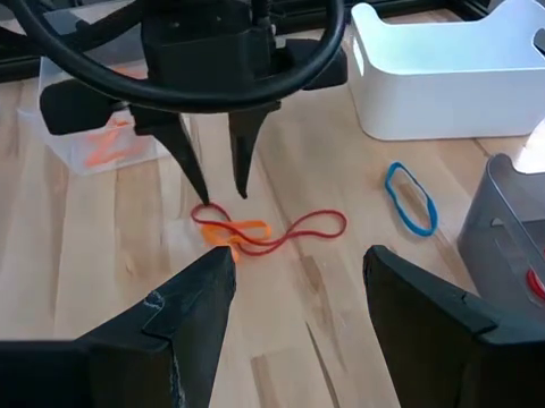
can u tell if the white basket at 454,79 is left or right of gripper Right
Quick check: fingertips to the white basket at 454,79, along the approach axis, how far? 9.2 inches
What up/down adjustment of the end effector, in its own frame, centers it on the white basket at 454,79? 1.7 inches up
